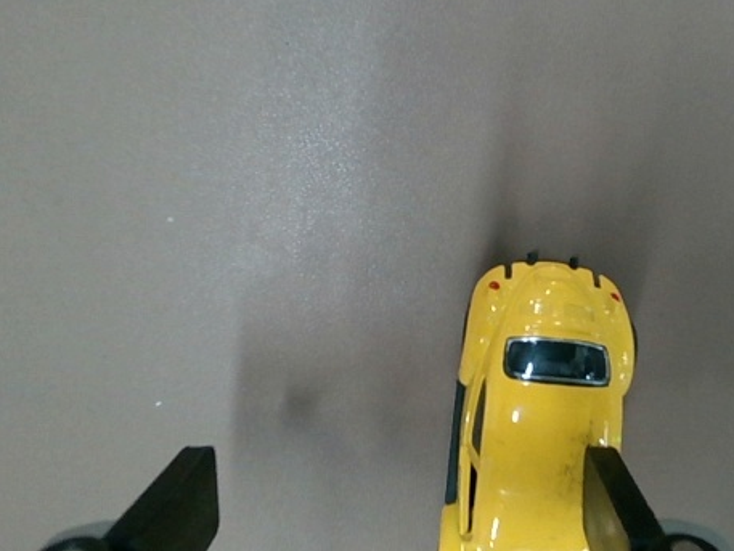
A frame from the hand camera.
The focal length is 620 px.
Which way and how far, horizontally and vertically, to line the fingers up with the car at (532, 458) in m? right: 0.033 meters, up: 0.006 meters
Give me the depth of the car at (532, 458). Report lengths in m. 0.151 meters
